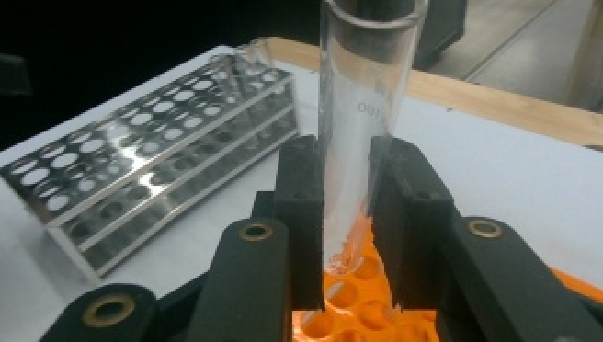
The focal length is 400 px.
The camera's distance to the spot at pixel [171, 274] comes out to 0.313m.
The camera's distance to the spot at pixel [109, 263] comes out to 0.316m.
The camera's distance to the spot at pixel [513, 57] comes out to 1.957m.
The camera's distance to the spot at pixel [528, 260] comes out to 0.063m.
The camera's distance to the spot at pixel [508, 39] comes out to 2.123m.
The camera's distance to the spot at pixel [423, 241] comes out to 0.077m.
From the lens, the spot at pixel [499, 22] is about 2.308m away.
